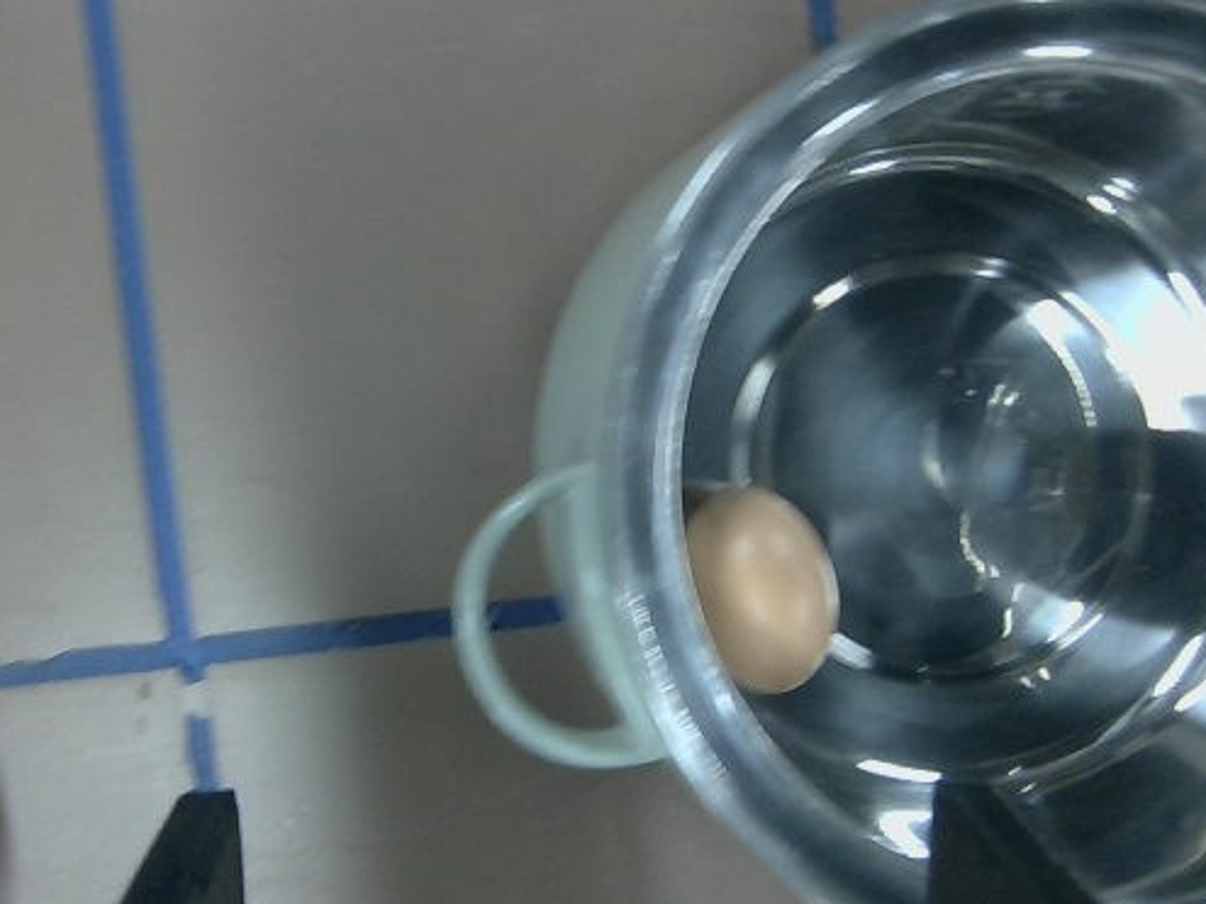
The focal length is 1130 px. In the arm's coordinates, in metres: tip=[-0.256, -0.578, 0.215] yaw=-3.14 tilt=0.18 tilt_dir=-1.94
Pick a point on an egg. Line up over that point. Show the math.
Egg: pixel (761, 564)
Where the gripper would land: (517, 677)
Error right in the image ≈ 0.072 m
Error up in the image ≈ 0.022 m
Image right, in the arm's axes = (cos(yaw), sin(yaw)) = (cos(-3.14), sin(-3.14)) = (-1.000, -0.002)
Image up, in the arm's axes = (-sin(yaw), cos(yaw)) = (0.002, -1.000)
Move = error right × image right + error up × image up = 0.072 × (-1.000, -0.002) + 0.022 × (0.002, -1.000) = (-0.072, -0.022) m
New position = tip + move = (-0.256, -0.578) + (-0.072, -0.022) = (-0.328, -0.600) m
Distance to move = √((-0.072)² + (-0.022)²) = 0.075 m
Already lined up (within 0.02 m)? 0.075 ≥ 0.02, so no
